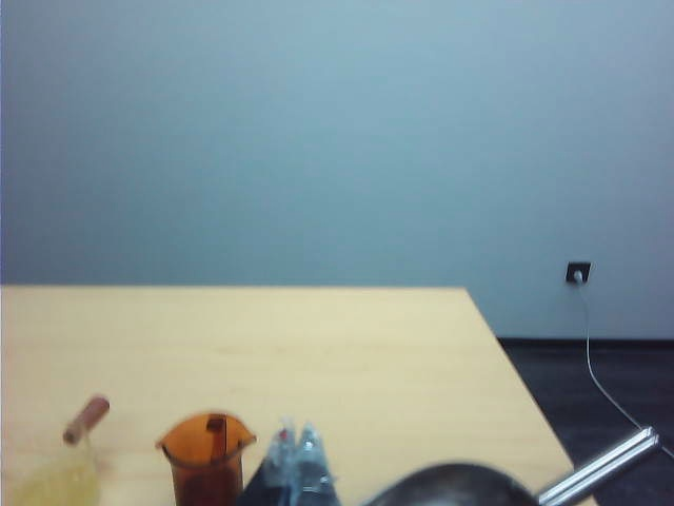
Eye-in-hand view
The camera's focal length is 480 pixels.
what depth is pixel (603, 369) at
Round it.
Approx. 198 centimetres
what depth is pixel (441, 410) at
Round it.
Approx. 49 centimetres
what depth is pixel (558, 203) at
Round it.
Approx. 190 centimetres
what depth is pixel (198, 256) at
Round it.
Approx. 185 centimetres
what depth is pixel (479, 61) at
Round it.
Approx. 170 centimetres
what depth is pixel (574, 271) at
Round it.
Approx. 199 centimetres
